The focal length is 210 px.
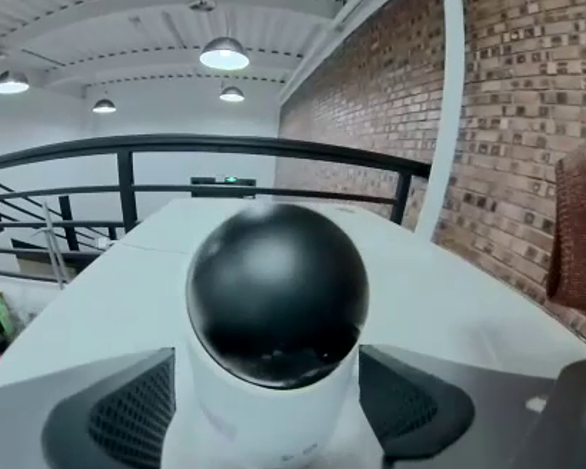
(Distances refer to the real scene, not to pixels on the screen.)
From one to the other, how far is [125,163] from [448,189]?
160.7 centimetres

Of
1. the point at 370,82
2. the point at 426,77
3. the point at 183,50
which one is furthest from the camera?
the point at 183,50

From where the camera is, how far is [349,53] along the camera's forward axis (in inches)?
77.24

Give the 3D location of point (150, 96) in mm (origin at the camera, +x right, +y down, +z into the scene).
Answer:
(-3606, -3678, 4405)

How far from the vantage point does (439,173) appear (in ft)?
3.03

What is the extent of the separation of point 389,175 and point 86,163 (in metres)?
6.76

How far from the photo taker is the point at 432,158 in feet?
3.72

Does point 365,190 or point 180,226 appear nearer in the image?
point 180,226

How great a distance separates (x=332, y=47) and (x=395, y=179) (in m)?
2.18

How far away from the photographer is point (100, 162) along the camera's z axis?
168.84 inches

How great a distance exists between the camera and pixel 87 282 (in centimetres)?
17.9

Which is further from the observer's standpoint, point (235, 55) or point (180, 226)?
point (235, 55)

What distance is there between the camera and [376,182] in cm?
167.8

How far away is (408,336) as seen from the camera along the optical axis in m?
0.17

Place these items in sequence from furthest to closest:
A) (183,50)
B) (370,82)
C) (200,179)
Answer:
(200,179) → (183,50) → (370,82)

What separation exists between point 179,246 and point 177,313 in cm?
15.5

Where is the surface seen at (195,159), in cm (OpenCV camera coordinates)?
(-258.8, -204.7, 528.4)

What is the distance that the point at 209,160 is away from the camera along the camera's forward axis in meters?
5.42

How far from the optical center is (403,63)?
1.25 m

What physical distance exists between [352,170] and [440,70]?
1164 mm

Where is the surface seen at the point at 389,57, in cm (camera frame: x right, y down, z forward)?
(78.2, -138.2, 138.0)

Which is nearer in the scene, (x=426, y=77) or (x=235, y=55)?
(x=426, y=77)

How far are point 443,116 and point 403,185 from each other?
0.40 metres
